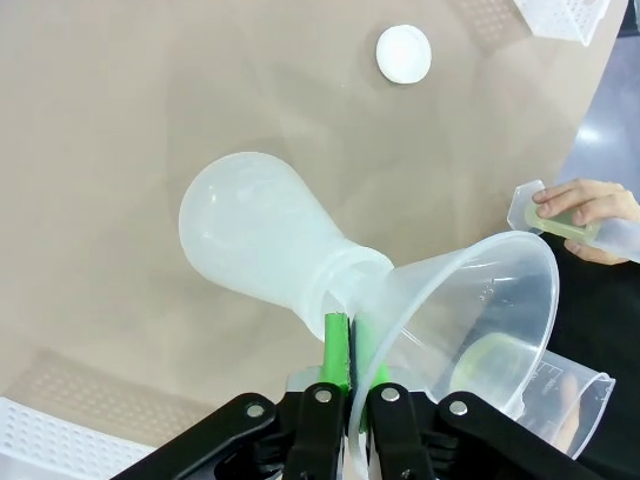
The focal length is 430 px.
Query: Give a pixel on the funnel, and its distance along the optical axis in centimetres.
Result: (x=464, y=301), 16.0 cm
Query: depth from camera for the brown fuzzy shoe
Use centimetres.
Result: can't see any brown fuzzy shoe
